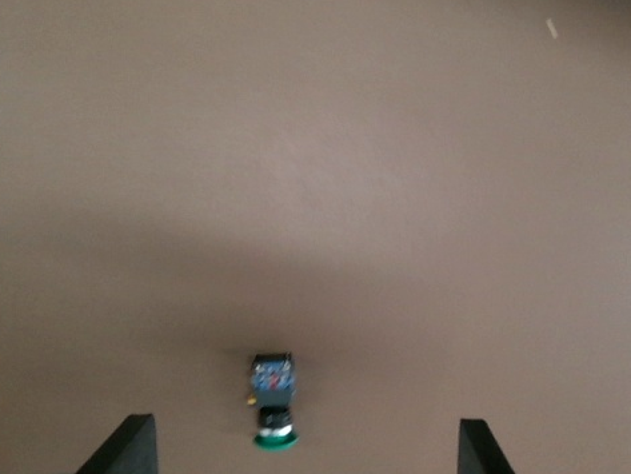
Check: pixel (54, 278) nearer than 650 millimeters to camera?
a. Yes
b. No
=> a
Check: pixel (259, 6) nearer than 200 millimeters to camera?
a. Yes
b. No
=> b
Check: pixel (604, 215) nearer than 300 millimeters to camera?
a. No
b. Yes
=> a
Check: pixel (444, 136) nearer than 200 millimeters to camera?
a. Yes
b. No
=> b
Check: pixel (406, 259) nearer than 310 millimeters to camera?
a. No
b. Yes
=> a
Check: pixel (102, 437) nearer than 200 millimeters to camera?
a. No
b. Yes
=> a
